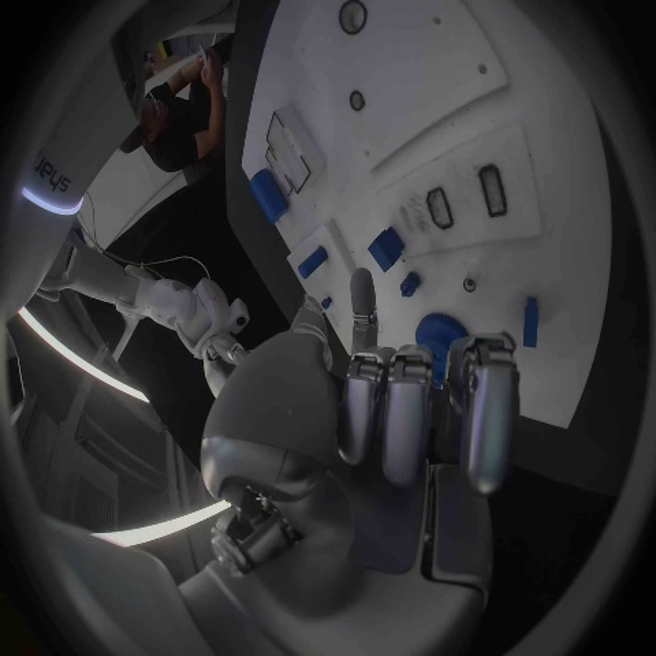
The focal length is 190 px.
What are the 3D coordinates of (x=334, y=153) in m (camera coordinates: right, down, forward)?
(0.003, -0.132, 0.146)

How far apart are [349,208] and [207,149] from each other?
1.015m

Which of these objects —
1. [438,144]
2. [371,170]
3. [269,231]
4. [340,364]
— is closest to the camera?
[438,144]

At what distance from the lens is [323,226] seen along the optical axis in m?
0.206

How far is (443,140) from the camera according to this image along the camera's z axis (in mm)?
80

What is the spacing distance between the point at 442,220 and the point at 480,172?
0.040 metres

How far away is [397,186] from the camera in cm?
11.8

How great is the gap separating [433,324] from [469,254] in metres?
0.069

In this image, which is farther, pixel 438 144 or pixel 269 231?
pixel 269 231

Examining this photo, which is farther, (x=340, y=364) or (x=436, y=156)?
(x=340, y=364)

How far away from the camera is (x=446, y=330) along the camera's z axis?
6.20 inches

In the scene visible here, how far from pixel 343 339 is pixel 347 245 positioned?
206 millimetres

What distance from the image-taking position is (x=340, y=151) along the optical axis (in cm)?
13.9

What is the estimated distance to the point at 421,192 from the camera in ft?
0.351

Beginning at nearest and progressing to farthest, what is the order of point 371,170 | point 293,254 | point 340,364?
point 371,170 < point 293,254 < point 340,364

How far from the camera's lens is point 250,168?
25.9cm

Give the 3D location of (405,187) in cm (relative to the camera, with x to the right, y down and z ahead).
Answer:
(5.3, -8.1, 11.4)

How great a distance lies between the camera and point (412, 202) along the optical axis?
0.385ft

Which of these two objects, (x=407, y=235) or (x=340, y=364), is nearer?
(x=407, y=235)

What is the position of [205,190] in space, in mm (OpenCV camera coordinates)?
(-946, -838, 1078)

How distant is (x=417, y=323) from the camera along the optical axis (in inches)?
7.96

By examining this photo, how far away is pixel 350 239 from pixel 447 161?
132 mm
